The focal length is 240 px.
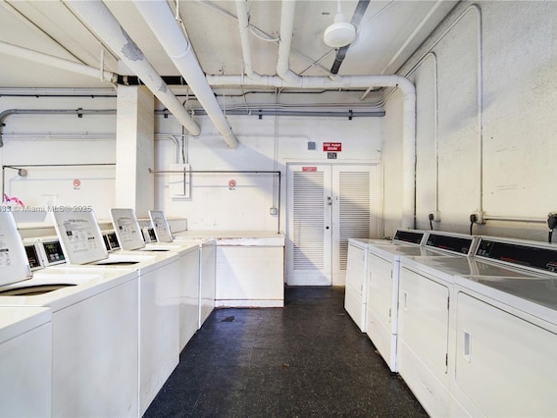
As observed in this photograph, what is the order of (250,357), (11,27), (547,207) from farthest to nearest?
1. (11,27)
2. (250,357)
3. (547,207)

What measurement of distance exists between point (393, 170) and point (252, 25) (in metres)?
2.47

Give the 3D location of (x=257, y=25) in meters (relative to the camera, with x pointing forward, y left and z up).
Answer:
(2.33, 0.21, 1.80)

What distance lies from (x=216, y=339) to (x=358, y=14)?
315 cm

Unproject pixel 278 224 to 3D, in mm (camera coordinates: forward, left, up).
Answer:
(3717, -8, -237)

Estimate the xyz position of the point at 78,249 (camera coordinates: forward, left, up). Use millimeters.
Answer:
(1464, 1222, -249)

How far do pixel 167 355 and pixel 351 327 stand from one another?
5.62ft

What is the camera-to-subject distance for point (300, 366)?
1.80m

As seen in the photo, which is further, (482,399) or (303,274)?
(303,274)

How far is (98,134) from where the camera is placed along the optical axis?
11.7 feet

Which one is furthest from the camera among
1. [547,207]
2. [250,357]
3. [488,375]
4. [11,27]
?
[11,27]

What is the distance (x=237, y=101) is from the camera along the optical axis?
373 centimetres

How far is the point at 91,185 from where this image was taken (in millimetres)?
3566

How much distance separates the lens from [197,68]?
192 centimetres

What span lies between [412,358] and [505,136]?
5.41 feet

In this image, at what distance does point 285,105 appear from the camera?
3699mm

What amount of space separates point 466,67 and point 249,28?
1.86 meters

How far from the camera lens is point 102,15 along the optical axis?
4.94 ft

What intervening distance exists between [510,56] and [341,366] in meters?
2.50

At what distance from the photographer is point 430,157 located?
2515 mm

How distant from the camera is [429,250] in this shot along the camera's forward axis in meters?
2.01

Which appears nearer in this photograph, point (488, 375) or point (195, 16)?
point (488, 375)

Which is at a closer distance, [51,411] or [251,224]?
[51,411]
